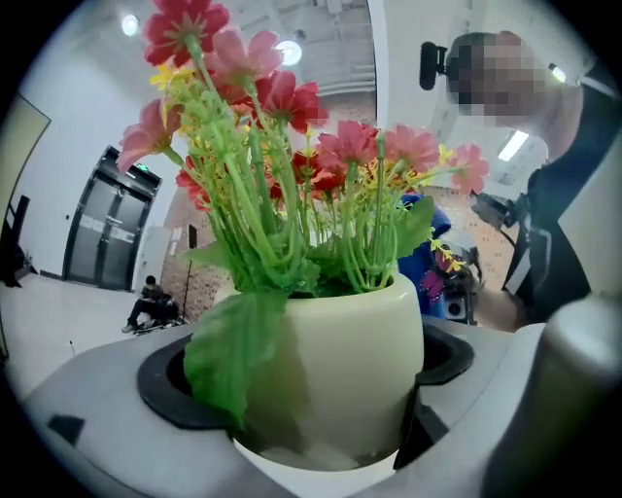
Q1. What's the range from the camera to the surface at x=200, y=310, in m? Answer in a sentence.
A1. The distance between the lens and the surface at x=200, y=310 is 2.0 m.

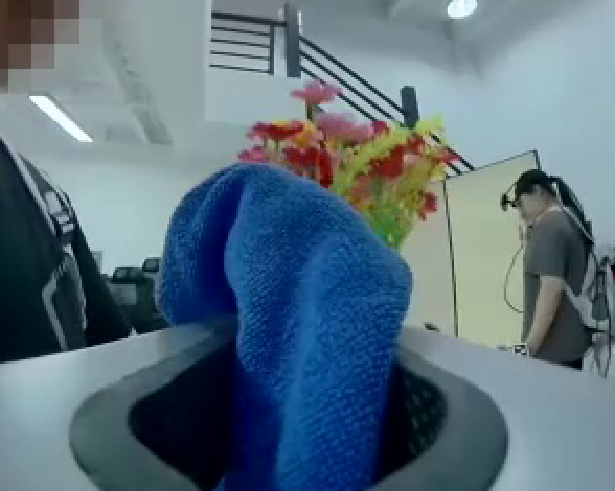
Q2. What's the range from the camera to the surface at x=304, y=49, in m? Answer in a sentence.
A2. The distance between the lens and the surface at x=304, y=49 is 3.7 m.

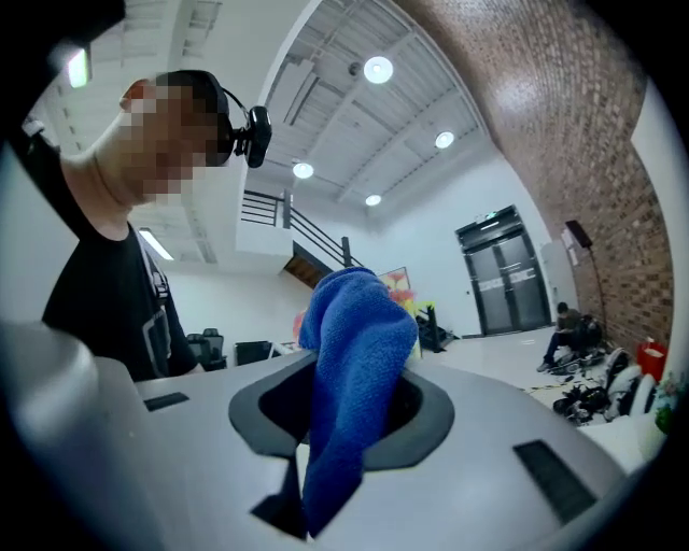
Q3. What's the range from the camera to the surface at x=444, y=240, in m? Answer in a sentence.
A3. The distance between the lens and the surface at x=444, y=240 is 4.7 m.

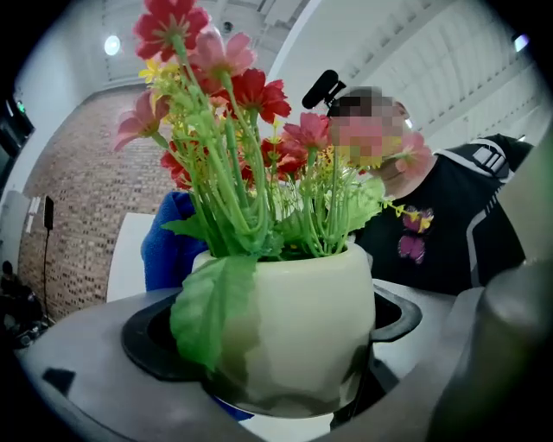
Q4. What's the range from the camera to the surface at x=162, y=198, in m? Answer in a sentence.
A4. The distance between the lens and the surface at x=162, y=198 is 1.2 m.

